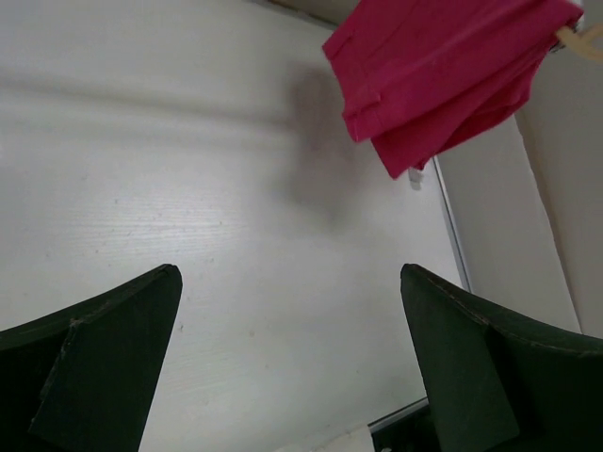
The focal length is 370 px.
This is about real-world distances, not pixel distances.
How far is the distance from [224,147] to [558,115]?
0.663m

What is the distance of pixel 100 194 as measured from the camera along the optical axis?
1.345 feet

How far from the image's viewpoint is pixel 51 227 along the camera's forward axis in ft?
1.234

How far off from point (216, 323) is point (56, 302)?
0.167 m

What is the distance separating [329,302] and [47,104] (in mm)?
428

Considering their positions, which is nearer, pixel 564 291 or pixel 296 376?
pixel 296 376

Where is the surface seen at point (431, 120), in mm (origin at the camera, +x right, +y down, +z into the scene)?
(156, -136, 448)

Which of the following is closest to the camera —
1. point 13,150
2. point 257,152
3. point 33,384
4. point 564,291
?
point 33,384

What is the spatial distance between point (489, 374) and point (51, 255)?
415 mm

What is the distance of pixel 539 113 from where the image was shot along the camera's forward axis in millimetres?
756

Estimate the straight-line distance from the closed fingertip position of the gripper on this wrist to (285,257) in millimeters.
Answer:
375

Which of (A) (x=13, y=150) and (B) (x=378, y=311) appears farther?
(B) (x=378, y=311)

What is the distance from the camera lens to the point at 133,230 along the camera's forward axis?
1.378 ft

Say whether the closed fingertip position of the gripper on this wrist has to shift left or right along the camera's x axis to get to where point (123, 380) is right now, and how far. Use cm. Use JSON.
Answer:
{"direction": "left", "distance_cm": 4.5}

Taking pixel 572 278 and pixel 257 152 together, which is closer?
pixel 257 152

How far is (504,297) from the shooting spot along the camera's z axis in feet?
2.483

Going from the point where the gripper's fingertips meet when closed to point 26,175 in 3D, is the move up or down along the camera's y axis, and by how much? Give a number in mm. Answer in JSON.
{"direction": "up", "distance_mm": 74}

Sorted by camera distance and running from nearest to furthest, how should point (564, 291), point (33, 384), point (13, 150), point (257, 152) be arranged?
point (33, 384)
point (13, 150)
point (257, 152)
point (564, 291)

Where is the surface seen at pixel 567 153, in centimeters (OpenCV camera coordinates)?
(51.7, -15.4, 71.5)

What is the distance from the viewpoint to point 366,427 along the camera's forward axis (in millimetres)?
521

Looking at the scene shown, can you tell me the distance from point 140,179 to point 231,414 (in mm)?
297

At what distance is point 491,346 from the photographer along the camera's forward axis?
0.079 m

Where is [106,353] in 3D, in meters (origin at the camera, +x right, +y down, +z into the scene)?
(-0.051, 0.032, 0.095)

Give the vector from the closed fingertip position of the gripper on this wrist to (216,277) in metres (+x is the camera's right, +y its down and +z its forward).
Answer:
(-0.104, 0.041, 0.310)

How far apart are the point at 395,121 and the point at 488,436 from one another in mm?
418

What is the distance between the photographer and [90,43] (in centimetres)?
45.1

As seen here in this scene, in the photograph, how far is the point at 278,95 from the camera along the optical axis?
601mm
